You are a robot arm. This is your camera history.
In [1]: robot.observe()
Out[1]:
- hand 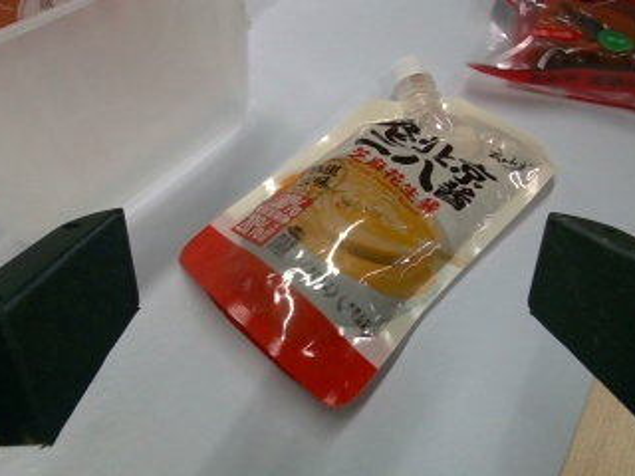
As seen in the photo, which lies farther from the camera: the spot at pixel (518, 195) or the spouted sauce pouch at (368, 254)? the spot at pixel (518, 195)
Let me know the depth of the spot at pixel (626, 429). 14.7 centimeters
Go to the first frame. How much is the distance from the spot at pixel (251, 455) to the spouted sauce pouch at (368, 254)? 8.0 centimeters
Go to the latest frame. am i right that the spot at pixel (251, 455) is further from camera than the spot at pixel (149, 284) nope
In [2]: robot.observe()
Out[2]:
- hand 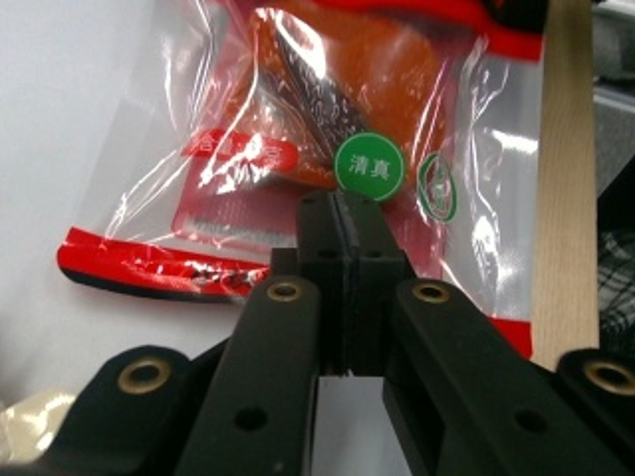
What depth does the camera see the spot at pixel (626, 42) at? 144.0 centimeters
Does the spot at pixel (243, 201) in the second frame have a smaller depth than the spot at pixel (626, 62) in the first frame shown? yep
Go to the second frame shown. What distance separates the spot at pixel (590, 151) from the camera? 17.3 centimeters
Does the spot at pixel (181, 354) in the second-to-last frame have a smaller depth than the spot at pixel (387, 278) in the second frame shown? nope
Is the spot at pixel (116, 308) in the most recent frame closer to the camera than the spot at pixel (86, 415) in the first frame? yep
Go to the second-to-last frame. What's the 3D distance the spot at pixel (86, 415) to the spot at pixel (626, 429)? 18.4 centimeters
